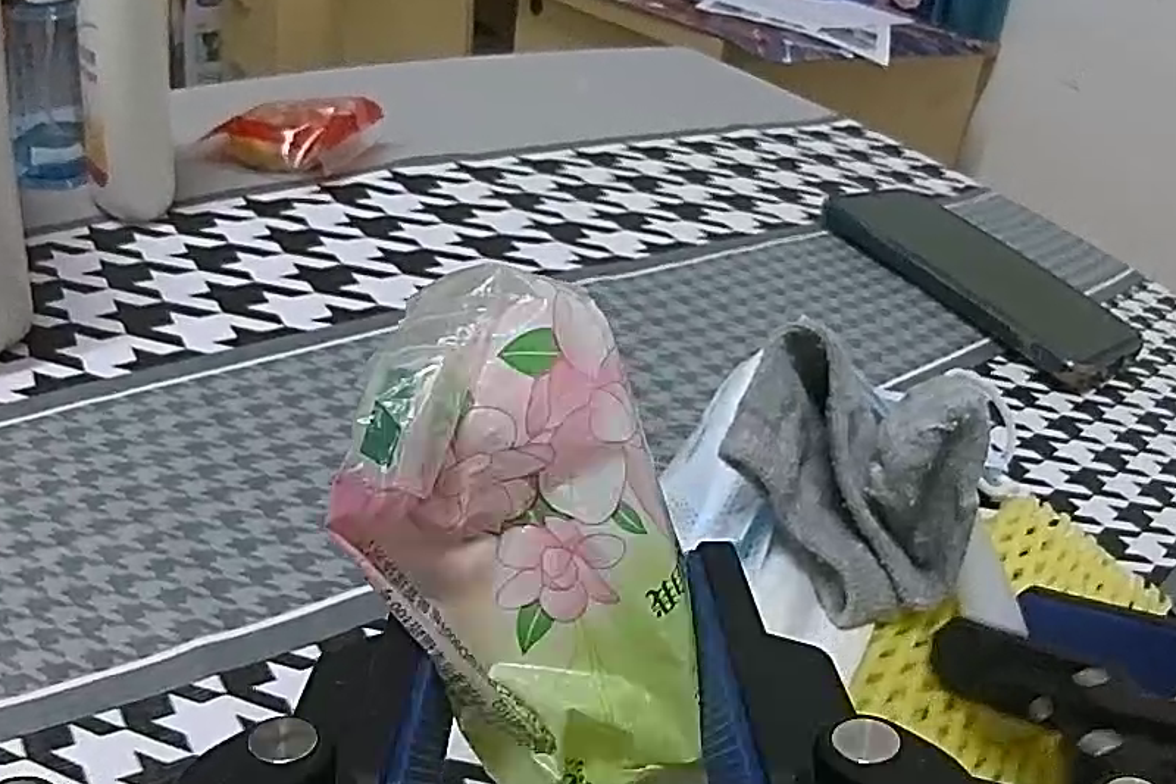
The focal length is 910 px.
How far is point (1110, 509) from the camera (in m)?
0.27
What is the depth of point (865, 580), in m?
0.20
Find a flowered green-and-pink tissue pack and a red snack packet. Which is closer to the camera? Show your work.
Flowered green-and-pink tissue pack: pixel (502, 508), depth ≈ 10.1 cm
Red snack packet: pixel (281, 136), depth ≈ 40.6 cm
Comparison: 10.1 < 40.6
Answer: flowered green-and-pink tissue pack
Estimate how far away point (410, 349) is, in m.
0.10
